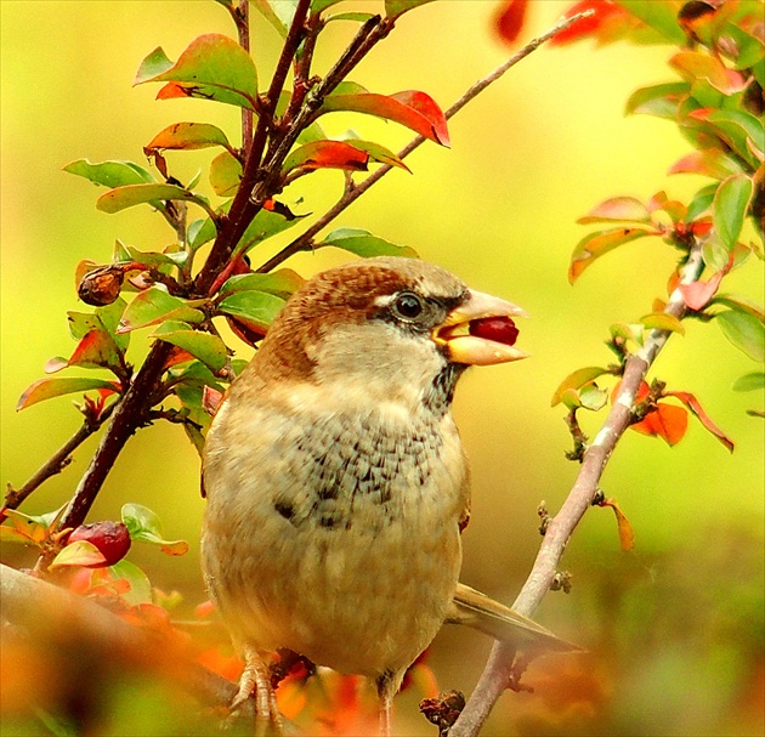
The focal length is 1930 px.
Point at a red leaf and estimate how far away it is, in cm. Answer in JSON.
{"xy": [397, 111], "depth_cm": 30.1}
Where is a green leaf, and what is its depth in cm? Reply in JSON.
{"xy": [205, 72], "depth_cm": 29.4}
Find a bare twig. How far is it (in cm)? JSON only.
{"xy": [412, 145], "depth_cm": 32.8}
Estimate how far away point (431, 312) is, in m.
0.355
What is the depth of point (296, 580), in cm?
34.7
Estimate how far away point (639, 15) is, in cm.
36.4
